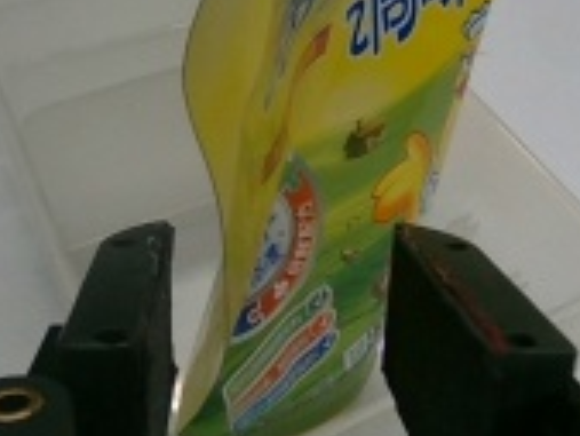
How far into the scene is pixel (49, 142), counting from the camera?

roughly 21.0 centimetres

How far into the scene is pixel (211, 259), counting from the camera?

roughly 25.0 centimetres

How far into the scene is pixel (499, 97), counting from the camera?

roughly 32.0 centimetres

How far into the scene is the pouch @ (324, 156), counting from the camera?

roughly 15.8 centimetres

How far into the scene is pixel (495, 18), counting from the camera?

roughly 35.3 centimetres

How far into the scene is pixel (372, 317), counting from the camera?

roughly 19.1 centimetres

